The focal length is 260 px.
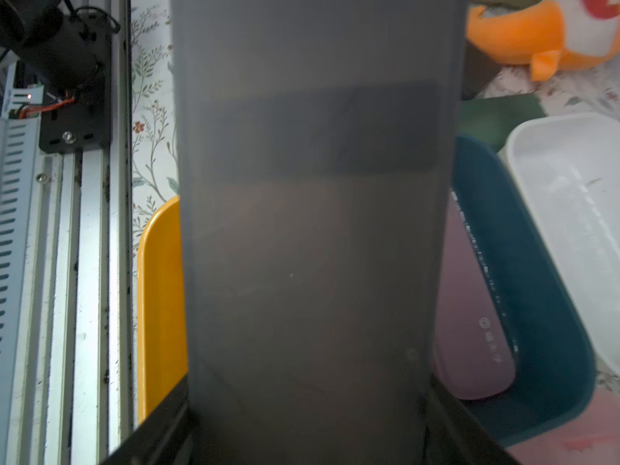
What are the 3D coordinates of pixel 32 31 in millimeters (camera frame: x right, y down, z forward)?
(-257, -173, 233)

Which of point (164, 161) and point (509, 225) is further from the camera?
point (164, 161)

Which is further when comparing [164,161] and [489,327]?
[164,161]

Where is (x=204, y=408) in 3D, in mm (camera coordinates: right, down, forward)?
(-31, 47, 76)

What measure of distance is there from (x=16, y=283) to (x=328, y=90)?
0.363m

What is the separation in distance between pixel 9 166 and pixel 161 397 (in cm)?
30.9

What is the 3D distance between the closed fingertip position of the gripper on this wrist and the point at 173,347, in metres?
0.175

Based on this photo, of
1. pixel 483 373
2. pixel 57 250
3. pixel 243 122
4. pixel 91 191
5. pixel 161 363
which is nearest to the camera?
pixel 243 122

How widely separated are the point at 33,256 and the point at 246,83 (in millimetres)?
341

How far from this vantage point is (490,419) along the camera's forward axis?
8.42 inches

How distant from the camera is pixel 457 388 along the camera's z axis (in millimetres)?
240

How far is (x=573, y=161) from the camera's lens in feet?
1.101

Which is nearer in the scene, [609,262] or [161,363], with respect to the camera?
[161,363]

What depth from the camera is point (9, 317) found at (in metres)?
0.247

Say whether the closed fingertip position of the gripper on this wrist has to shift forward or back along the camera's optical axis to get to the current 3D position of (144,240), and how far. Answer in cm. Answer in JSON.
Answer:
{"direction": "forward", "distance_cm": 11.5}

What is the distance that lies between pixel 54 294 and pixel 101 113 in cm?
19.5

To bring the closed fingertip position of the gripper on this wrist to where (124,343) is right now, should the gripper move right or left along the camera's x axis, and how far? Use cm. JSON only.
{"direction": "left", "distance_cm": 18.1}

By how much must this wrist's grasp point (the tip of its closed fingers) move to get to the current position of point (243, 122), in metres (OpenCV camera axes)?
(-0.016, -0.074, -0.033)

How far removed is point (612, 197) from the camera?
310 millimetres

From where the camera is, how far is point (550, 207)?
326 mm

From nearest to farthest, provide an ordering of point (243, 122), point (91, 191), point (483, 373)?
point (243, 122) < point (483, 373) < point (91, 191)

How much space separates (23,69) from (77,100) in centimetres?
10.4

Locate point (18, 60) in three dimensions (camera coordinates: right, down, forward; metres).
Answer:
(-0.379, -0.209, 0.329)

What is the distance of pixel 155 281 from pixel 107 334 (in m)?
0.099

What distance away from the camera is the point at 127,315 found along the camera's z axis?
0.867 feet

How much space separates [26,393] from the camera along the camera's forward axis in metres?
0.232

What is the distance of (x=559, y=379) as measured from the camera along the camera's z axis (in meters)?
0.221
